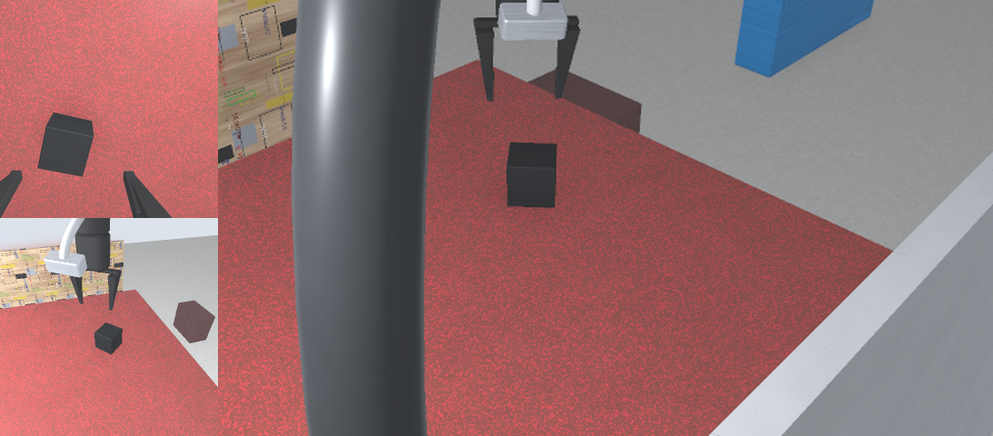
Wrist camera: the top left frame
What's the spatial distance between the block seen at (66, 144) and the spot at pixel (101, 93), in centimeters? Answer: They're about 8.6 centimeters apart.
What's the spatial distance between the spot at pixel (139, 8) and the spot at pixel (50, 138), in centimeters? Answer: They're about 18.8 centimeters apart.
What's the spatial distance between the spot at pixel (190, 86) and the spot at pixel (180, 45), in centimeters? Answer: They're about 5.7 centimeters apart.
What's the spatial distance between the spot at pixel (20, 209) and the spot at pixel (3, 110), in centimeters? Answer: They're about 16.6 centimeters apart.
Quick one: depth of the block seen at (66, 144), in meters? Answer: 0.215 meters, roughly.
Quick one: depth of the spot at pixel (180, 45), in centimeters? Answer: Maybe 25.5 centimeters.
